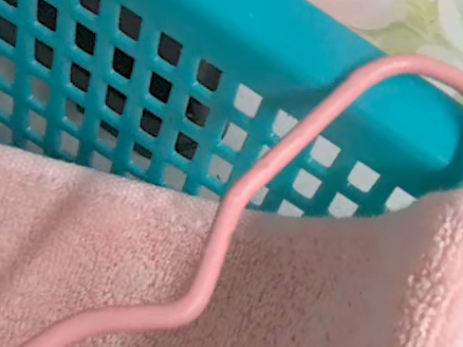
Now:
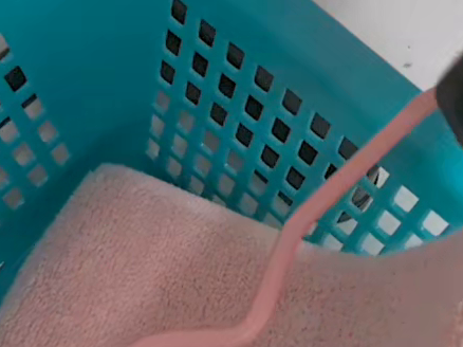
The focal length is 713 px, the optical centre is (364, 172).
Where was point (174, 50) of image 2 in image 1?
out of view
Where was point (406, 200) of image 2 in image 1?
[254, 109]
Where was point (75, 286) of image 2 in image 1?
out of view
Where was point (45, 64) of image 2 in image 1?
out of view
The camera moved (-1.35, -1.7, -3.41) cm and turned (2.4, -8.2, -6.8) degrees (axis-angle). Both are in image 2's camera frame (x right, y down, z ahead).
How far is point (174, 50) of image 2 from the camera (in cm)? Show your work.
Match in image 1: out of view, so can't triangulate
Depth by eye ~ 22.6 cm
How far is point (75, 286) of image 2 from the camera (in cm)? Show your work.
Match in image 1: out of view, so can't triangulate
Depth by eye ~ 22.2 cm
